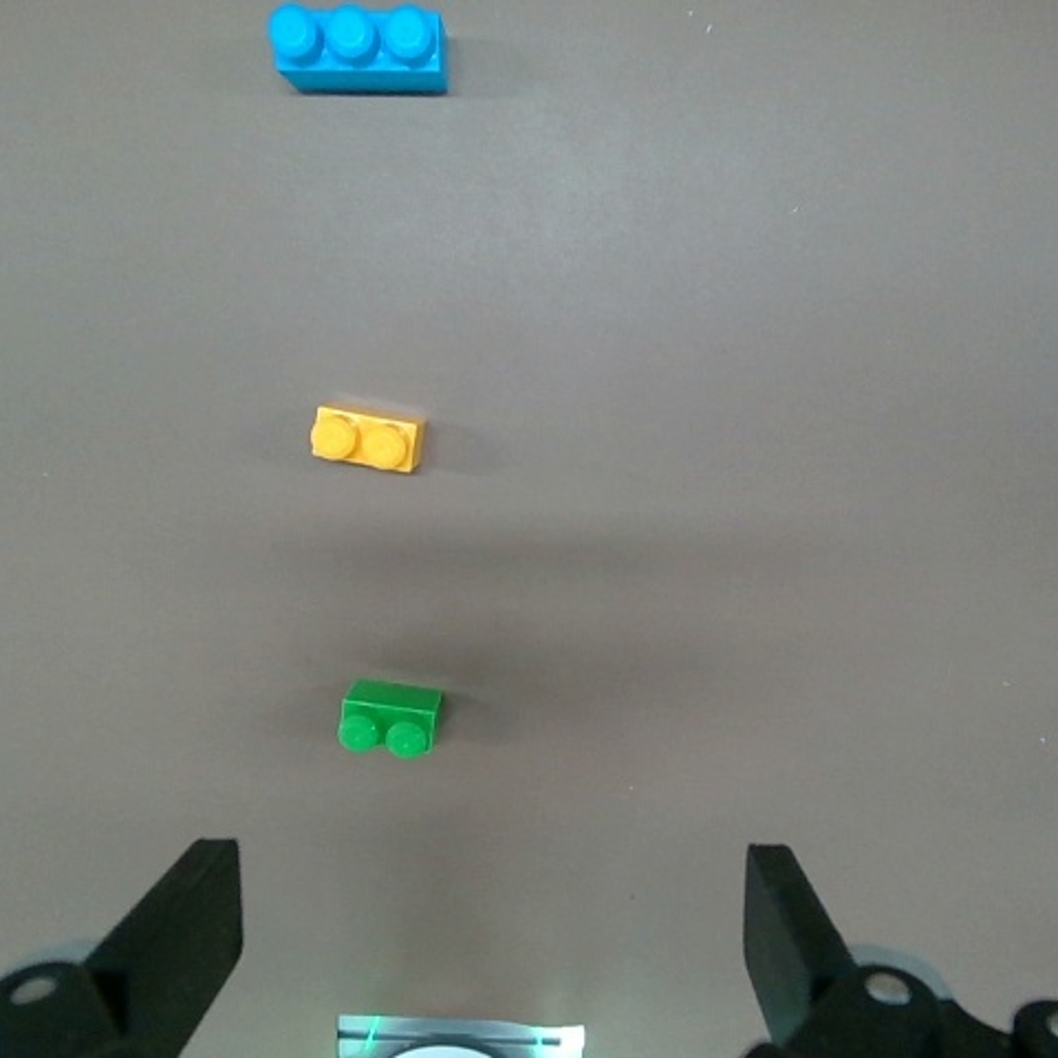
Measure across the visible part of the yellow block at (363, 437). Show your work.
Real span: about 6.6 cm
Edge pixels: (314, 429), (420, 447)
Span in the image = sqrt((420 - 314)^2 + (447 - 429)^2) = 108 px
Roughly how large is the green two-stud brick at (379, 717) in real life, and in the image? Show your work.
Real span: about 6.3 cm
Edge pixels: (343, 712), (437, 725)
Span in the image = sqrt((437 - 343)^2 + (725 - 712)^2) = 95 px
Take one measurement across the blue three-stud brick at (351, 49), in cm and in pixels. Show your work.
Real span: about 9.6 cm
Edge pixels: (274, 49), (446, 49)
Span in the image = 446 - 274 = 172 px
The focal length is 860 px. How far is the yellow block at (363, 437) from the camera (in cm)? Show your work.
Distance from the camera = focal length * real span / span in the image = 860 * 6.6 / 108 = 52.6 cm
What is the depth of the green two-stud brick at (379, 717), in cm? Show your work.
Distance from the camera = focal length * real span / span in the image = 860 * 6.3 / 95 = 57.0 cm
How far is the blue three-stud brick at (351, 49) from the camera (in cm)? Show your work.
Distance from the camera = focal length * real span / span in the image = 860 * 9.6 / 172 = 48.0 cm
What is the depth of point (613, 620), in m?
0.60
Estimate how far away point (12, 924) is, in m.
0.66
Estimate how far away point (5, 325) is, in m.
0.55
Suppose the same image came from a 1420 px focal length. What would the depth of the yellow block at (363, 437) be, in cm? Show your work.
Distance from the camera = focal length * real span / span in the image = 1420 * 6.6 / 108 = 86.8 cm
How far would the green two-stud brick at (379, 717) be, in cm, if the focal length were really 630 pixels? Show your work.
Distance from the camera = focal length * real span / span in the image = 630 * 6.3 / 95 = 41.8 cm
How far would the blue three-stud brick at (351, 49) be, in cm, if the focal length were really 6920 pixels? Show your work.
Distance from the camera = focal length * real span / span in the image = 6920 * 9.6 / 172 = 386.2 cm
